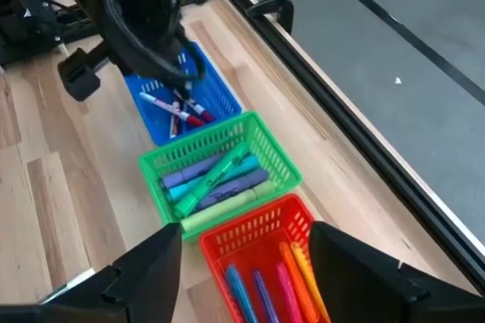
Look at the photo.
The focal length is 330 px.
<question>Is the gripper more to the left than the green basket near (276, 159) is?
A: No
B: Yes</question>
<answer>B</answer>
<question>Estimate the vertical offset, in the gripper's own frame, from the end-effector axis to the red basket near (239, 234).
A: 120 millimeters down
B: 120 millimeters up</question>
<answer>A</answer>
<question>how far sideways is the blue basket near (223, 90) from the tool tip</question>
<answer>5 millimeters left</answer>
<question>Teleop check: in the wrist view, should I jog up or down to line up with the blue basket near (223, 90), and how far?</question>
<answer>17 millimeters up</answer>
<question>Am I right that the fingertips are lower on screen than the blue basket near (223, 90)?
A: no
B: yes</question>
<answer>B</answer>
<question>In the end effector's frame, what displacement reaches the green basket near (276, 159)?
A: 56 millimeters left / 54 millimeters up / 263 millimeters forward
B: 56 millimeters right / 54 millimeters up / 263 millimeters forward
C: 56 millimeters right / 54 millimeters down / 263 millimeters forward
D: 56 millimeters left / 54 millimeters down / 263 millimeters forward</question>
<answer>C</answer>
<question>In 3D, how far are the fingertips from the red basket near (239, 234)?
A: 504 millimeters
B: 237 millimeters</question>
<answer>B</answer>
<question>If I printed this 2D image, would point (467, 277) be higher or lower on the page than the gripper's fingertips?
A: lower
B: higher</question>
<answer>A</answer>
